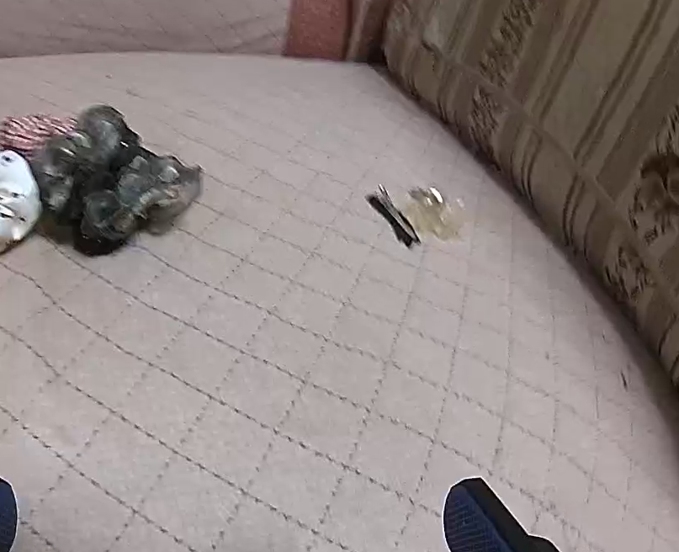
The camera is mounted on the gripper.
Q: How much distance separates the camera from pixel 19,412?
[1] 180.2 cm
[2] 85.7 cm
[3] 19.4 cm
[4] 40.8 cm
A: [3]
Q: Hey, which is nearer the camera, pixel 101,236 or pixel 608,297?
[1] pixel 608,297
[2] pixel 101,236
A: [2]
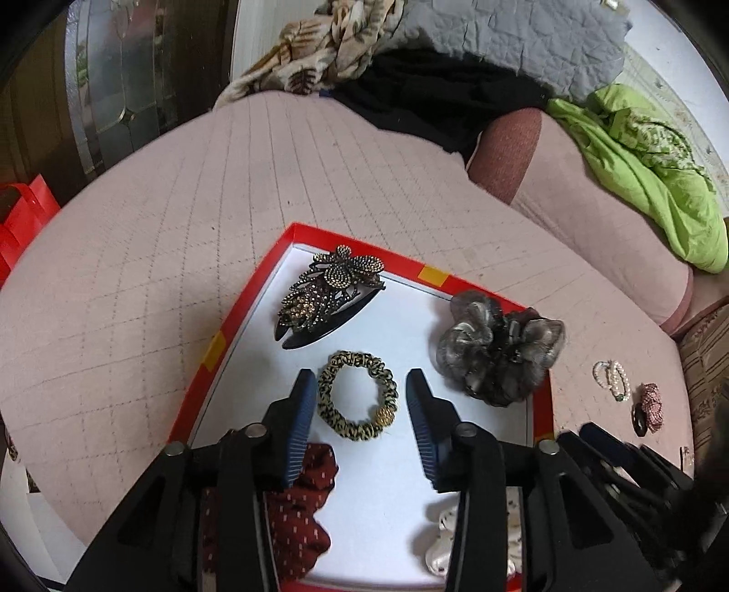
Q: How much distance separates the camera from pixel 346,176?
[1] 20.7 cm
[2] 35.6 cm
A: [2]
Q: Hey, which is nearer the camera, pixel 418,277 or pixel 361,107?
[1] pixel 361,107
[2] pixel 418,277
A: [2]
